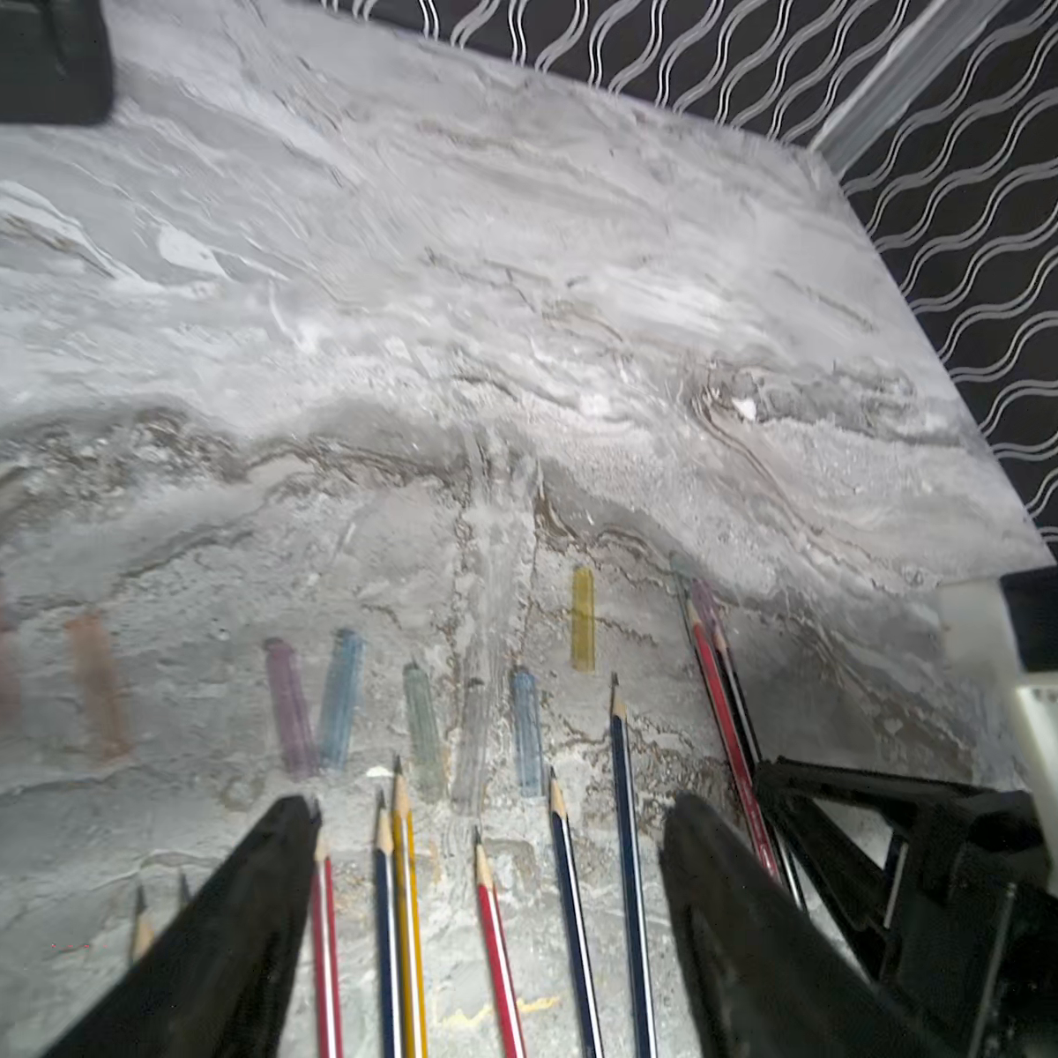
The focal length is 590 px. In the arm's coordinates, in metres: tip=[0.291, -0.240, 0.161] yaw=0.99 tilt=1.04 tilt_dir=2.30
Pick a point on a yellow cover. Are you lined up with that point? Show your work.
Yellow cover: at (584, 619)
Where the gripper would land, going straight down: (329, 849)
Gap right in the image: about 0.109 m
Gap up in the image: about 0.092 m
Image right, in the arm's axes = (cos(yaw), sin(yaw)) = (cos(0.99), sin(0.99)) = (0.549, 0.836)
Image up, in the arm's axes = (-sin(yaw), cos(yaw)) = (-0.836, 0.549)
Move = gap right * image right + gap up * image up = 0.109 * (0.549, 0.836) + 0.092 * (-0.836, 0.549) = (-0.017, 0.142) m
Target = tip + move = (0.291, -0.240) + (-0.017, 0.142) = (0.274, -0.098) m
Length of the move = sqrt((-0.017)^2 + 0.142^2) = 0.143 m
Lined up (within 0.02 m)? 0.143 >= 0.02, so no
